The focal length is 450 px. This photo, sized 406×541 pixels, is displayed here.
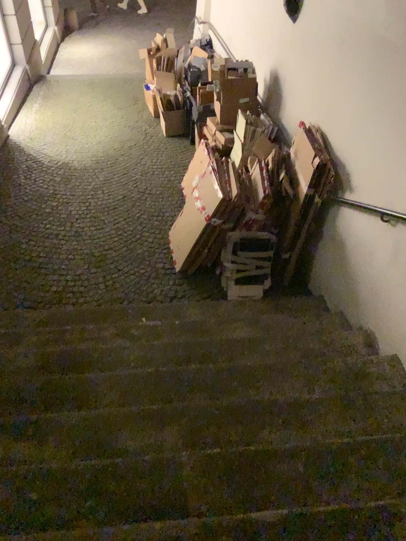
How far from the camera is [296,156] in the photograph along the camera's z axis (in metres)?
3.47

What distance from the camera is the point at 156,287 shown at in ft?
12.8

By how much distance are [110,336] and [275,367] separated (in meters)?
1.16

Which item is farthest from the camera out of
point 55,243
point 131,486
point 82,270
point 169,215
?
point 169,215

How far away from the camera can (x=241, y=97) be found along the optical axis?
446cm

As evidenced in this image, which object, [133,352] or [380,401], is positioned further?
[133,352]

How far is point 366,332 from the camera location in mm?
2924

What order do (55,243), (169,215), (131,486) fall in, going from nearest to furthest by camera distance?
(131,486)
(55,243)
(169,215)

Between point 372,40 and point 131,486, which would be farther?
point 372,40

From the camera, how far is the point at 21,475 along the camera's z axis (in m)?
1.79

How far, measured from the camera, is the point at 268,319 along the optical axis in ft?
10.8

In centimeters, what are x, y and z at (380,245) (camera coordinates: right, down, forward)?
(106, -12, 266)

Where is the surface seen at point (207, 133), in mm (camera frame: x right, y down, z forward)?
(55, -1439, 4914)

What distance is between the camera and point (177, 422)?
213 cm

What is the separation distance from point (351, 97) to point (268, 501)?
243 centimetres

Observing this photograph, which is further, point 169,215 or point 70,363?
point 169,215

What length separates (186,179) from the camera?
412 centimetres

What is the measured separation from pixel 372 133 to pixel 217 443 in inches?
77.8

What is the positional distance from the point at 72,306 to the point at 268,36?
10.3 ft

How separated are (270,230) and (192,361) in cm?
152

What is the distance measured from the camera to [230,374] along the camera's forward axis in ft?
8.30

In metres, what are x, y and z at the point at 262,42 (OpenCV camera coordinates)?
(0.60, -2.24, 4.52)

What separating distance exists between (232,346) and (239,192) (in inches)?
53.3
